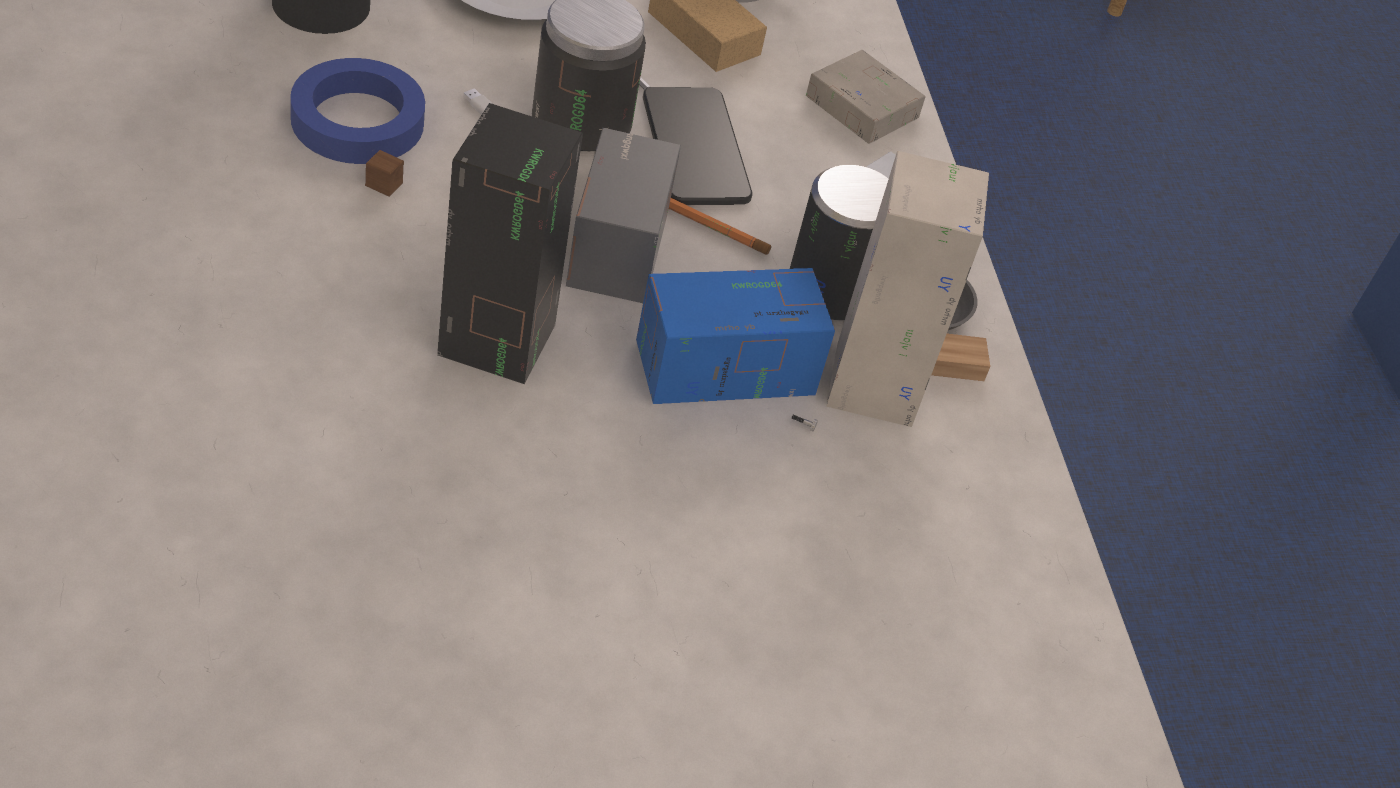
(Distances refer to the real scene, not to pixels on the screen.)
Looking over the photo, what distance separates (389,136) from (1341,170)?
2.192 meters

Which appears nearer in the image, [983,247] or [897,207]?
[897,207]

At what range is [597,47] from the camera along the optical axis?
1478mm

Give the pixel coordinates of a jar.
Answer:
(589, 67)

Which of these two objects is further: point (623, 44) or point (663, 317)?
point (623, 44)

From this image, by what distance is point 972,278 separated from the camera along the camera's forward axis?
152.9 cm

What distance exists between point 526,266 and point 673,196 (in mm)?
281

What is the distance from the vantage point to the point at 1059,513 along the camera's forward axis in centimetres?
136.3

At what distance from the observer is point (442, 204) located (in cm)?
148.5

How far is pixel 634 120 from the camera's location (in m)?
1.599

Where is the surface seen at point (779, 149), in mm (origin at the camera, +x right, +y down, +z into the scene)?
(71, -218, 1605)

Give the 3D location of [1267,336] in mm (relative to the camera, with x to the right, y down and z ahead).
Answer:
(899, -91, 2844)

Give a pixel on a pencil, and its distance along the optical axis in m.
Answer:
(719, 226), 1.510 m

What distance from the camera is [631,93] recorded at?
1.532 metres

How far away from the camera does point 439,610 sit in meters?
1.212

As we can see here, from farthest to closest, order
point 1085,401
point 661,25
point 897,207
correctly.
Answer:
point 1085,401
point 661,25
point 897,207

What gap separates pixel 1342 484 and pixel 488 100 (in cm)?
160.8

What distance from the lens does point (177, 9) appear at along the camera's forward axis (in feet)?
5.255

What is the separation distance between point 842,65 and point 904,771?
2.390 feet
